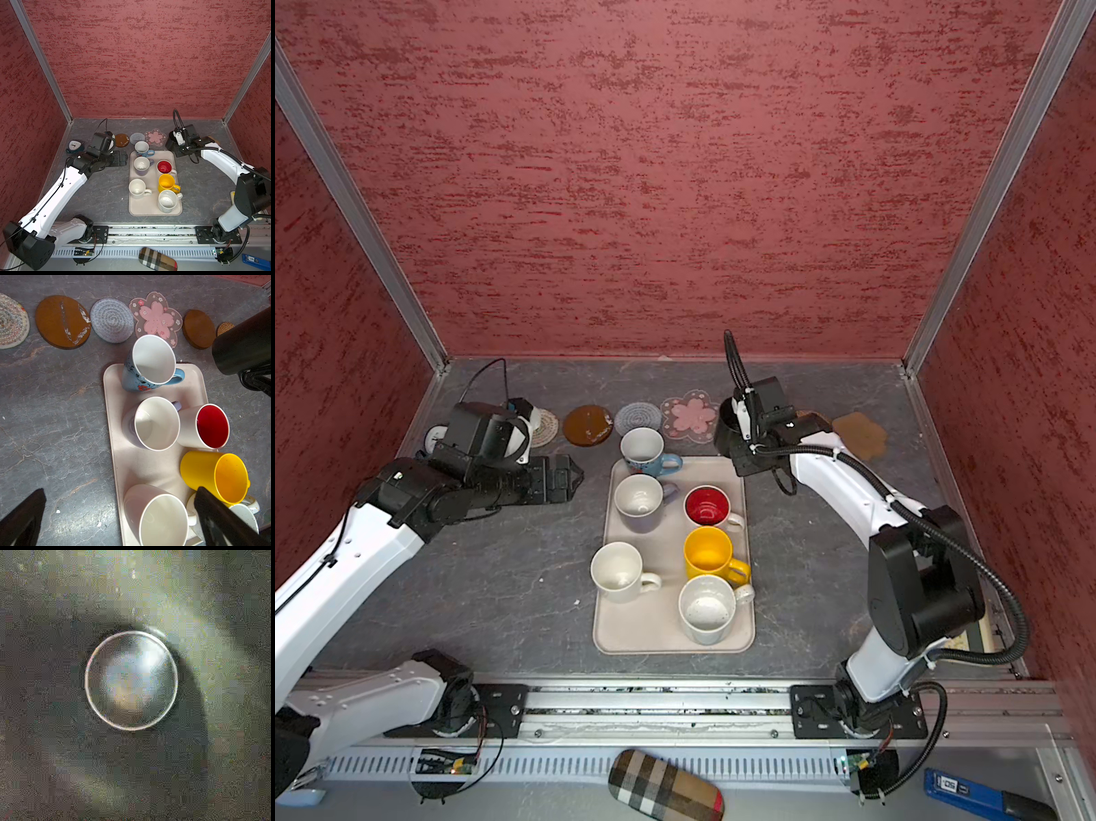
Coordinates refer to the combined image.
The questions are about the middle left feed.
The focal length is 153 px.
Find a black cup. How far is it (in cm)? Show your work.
Pixel: (256, 338)
Edge pixels: (248, 318), (265, 364)
Apparent span = √((265 - 248)² + (364 - 318)²) = 49 px
Actual span ≈ 7.7 cm
Depth = focal length × actual span / apparent span = 153 × 7.7 / 49 = 24.0 cm
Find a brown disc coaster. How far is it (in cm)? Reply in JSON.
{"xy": [198, 328], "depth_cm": 42.7}
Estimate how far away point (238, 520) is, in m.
0.07
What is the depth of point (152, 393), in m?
0.36
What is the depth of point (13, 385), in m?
0.28
